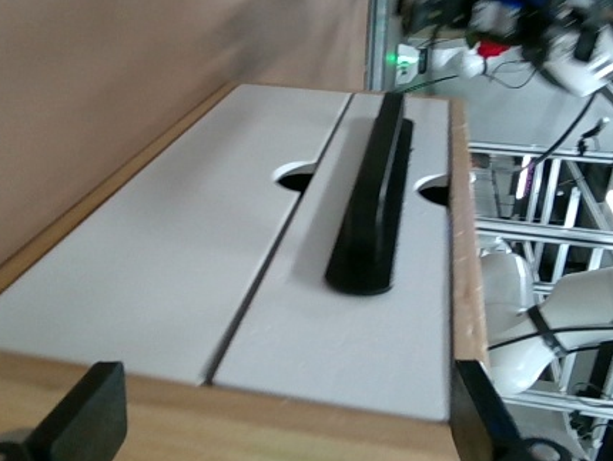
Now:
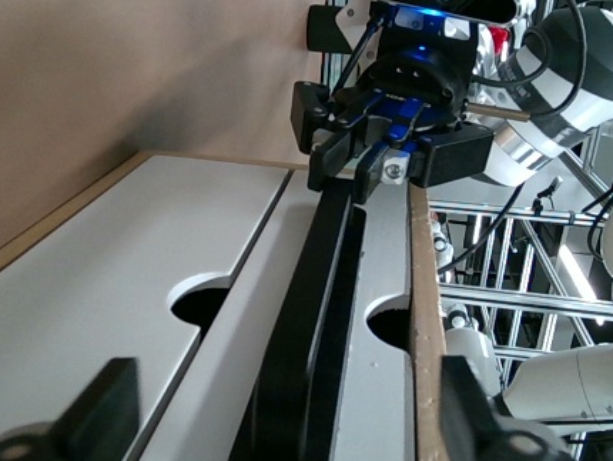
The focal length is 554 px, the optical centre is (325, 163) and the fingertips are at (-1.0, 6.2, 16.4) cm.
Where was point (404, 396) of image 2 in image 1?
[443, 229]
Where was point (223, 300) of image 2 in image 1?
[311, 178]
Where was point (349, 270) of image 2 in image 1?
[403, 159]
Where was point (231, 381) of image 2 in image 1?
[326, 219]
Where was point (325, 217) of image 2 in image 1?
[384, 122]
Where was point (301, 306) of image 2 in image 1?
[372, 168]
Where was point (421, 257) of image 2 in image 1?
[458, 153]
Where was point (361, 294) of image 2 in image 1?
[412, 174]
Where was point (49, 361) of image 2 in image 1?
[202, 205]
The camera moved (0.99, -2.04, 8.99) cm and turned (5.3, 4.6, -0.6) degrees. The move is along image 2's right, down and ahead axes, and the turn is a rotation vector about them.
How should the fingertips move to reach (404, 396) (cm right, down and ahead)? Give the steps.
Same point in image 1: (443, 229)
Lens distortion: small
Corrected for the turn = (443, 229) rotated by (-5.3, -4.6, 0.6) degrees = (398, 281)
Parallax in y = 281 - 396 = -115 px
Pixels from centre = 281 - 163 = 118 px
Depth = (focal length · move down - pixels from centre · move ahead) / parallax = (554 · (-2.04) - 118 · 8.99) / (-115) = (-1130.16 - 1060.82) / (-115) = -2190.98 / (-115) = 19.1 cm
Right of the camera = (x - centre x) · depth / focal length = (404 - 325) · 19.1 / 554 = 2.7 cm
Down from the camera = (y - centre y) · depth / focal length = (396 - 163) · 19.1 / 554 = 8.0 cm
From the fingertips = (right, down, depth) - fingertips = (2.7, 8.0, 19.1) - (-1.0, 6.2, 16.4) = (3.7, 1.8, 2.7) cm
Would closing now pinch that exact spot? no
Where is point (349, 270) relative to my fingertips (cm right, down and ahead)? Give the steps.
Same point in image 1: (403, 159)
Lens distortion: small
Corrected for the turn = (403, 159) rotated by (-5.3, -4.6, 0.6) degrees = (358, 211)
Parallax in y = 211 - 270 = -59 px
Pixels from centre = 211 - 163 = 48 px
Depth = (focal length · move down - pixels from centre · move ahead) / parallax = (554 · (-2.04) - 48 · 8.99) / (-59) = (-1130.16 - 431.52) / (-59) = -1561.68 / (-59) = 26.5 cm
Right of the camera = (x - centre x) · depth / focal length = (349 - 325) · 26.5 / 554 = 1.1 cm
Down from the camera = (y - centre y) · depth / focal length = (270 - 163) · 26.5 / 554 = 5.1 cm
From the fingertips = (right, down, depth) - fingertips = (1.1, 5.1, 26.5) - (-1.0, 6.2, 16.4) = (2.1, -1.1, 10.1) cm
Would closing now pinch that exact spot? no
